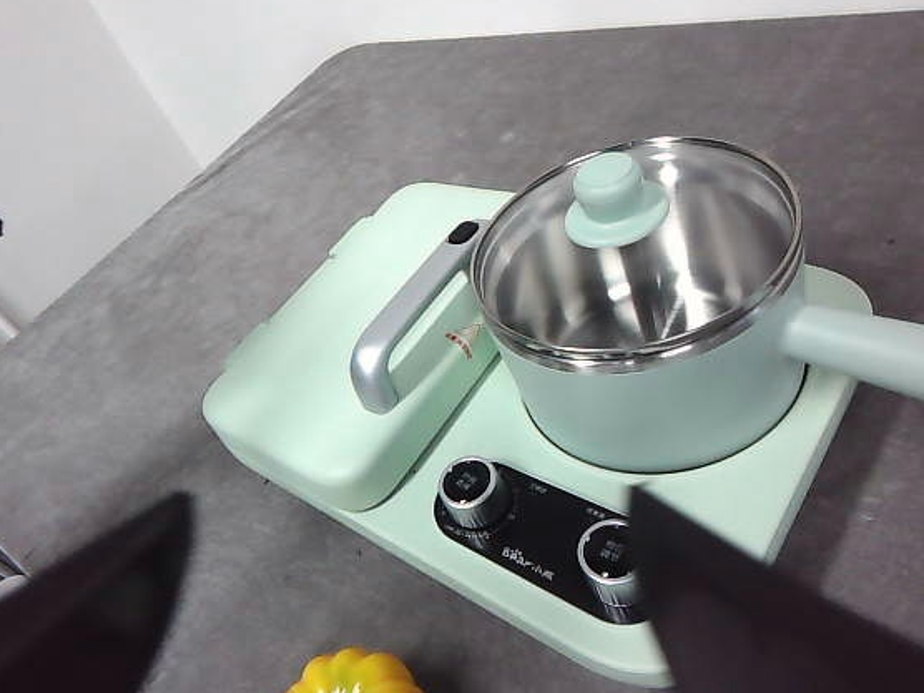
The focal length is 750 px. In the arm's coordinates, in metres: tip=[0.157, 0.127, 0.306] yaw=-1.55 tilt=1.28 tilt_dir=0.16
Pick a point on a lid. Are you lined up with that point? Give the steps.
Lid: at (645, 251)
Where the gripper would land if it went straight down: below the picture
Offset right in the picture ≈ 0.065 m
Offset up in the picture ≈ 0.227 m
Picture right, in the arm's axes = (cos(yaw), sin(yaw)) = (cos(-1.55), sin(-1.55)) = (0.021, -1.000)
Picture up, in the arm's axes = (-sin(yaw), cos(yaw)) = (1.000, 0.021)
Move = offset right * picture right + offset up * picture up = 0.065 * (0.021, -1.000) + 0.227 * (1.000, 0.021) = (0.228, -0.060) m
New position = tip + move = (0.157, 0.127) + (0.228, -0.060) = (0.385, 0.067) m
Distance to move = sqrt(0.228^2 + (-0.060)^2) = 0.236 m
Lined up (within 0.02 m)? 0.236 >= 0.02, so no
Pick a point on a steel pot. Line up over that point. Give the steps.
Steel pot: at (597, 240)
Where the gripper would land if it went straight down: below the picture
Offset right in the picture ≈ 0.046 m
Offset up in the picture ≈ 0.235 m
Picture right, in the arm's axes = (cos(yaw), sin(yaw)) = (cos(-1.55), sin(-1.55)) = (0.021, -1.000)
Picture up, in the arm's axes = (-sin(yaw), cos(yaw)) = (1.000, 0.021)
Move = offset right * picture right + offset up * picture up = 0.046 * (0.021, -1.000) + 0.235 * (1.000, 0.021) = (0.236, -0.041) m
New position = tip + move = (0.157, 0.127) + (0.236, -0.041) = (0.393, 0.086) m
Distance to move = sqrt(0.236^2 + (-0.041)^2) = 0.240 m
Lined up already (within 0.02 m)? 0.240 >= 0.02, so no
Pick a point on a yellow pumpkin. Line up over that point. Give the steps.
Yellow pumpkin: at (353, 692)
Where the gripper would land if it went straight down: below the picture
Offset right in the picture ≈ -0.131 m
Offset up in the picture ≈ 0.096 m
Picture right, in the arm's axes = (cos(yaw), sin(yaw)) = (cos(-1.55), sin(-1.55)) = (0.021, -1.000)
Picture up, in the arm's axes = (-sin(yaw), cos(yaw)) = (1.000, 0.021)
Move = offset right * picture right + offset up * picture up = -0.131 * (0.021, -1.000) + 0.096 * (1.000, 0.021) = (0.093, 0.133) m
New position = tip + move = (0.157, 0.127) + (0.093, 0.133) = (0.250, 0.260) m
Distance to move = sqrt(0.093^2 + 0.133^2) = 0.162 m
Lined up already (within 0.02 m)? 0.162 >= 0.02, so no
